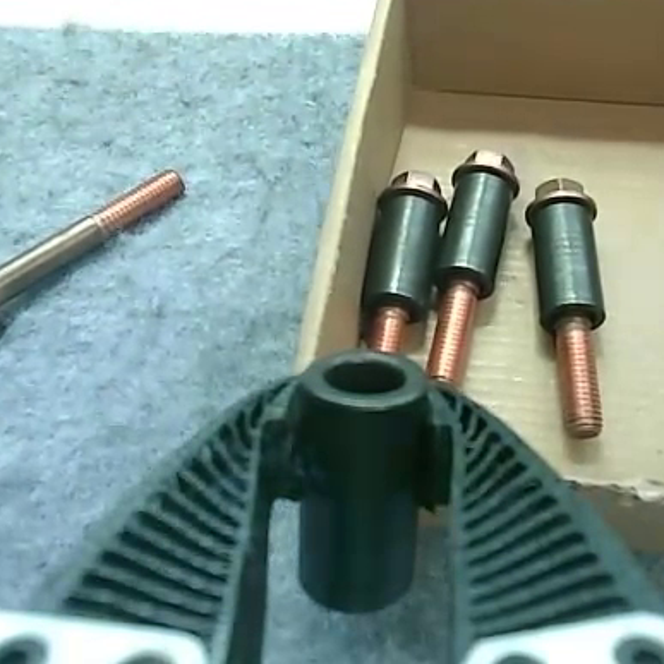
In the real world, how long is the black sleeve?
That's around 41 millimetres.

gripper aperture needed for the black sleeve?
About 21 millimetres across.

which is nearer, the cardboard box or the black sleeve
The black sleeve is closer.

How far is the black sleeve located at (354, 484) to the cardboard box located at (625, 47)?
Looks like 185 millimetres.

